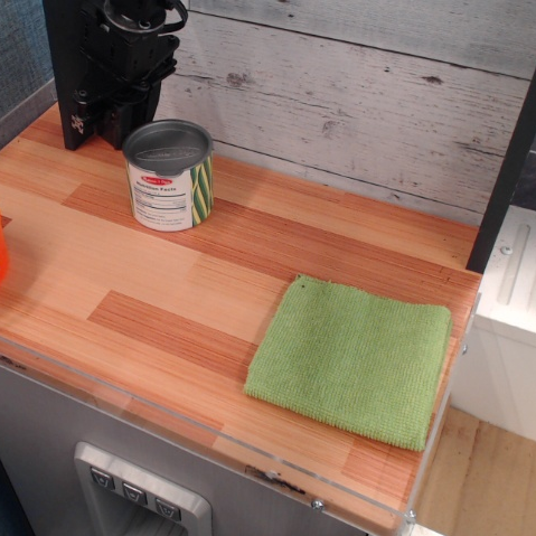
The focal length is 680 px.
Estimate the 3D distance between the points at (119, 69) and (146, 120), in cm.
6.4
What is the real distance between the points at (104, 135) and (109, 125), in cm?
1.4
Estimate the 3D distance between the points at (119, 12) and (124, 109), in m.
0.07
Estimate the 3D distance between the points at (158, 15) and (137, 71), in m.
0.04
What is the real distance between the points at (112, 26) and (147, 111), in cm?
9.0
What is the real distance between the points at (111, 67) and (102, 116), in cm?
3.4
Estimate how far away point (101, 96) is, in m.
0.46
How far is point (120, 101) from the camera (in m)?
0.48
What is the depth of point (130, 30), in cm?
43.2
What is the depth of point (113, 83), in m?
0.47
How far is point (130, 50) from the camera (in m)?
0.45
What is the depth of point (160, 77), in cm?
50.0
